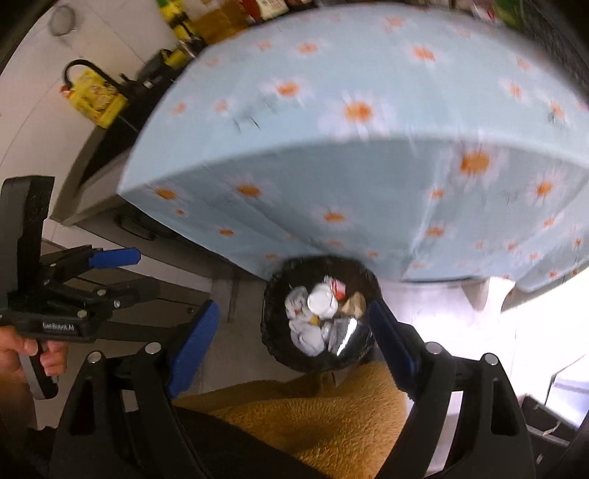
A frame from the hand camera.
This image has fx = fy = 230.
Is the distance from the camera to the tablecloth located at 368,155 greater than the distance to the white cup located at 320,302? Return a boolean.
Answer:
false
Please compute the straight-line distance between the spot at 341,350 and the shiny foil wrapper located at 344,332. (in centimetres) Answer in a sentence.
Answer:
The direct distance between the spot at 341,350 and the shiny foil wrapper located at 344,332 works out to 3.8 centimetres.
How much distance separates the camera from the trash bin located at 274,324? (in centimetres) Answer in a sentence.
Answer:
From the lens, the trash bin located at 274,324 is about 46.6 centimetres away.
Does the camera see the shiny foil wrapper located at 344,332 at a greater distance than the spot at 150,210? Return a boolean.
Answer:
true
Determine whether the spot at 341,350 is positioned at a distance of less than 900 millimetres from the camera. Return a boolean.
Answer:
true
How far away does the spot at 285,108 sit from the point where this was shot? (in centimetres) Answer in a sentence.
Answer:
From the lens, the spot at 285,108 is about 16.2 centimetres away.
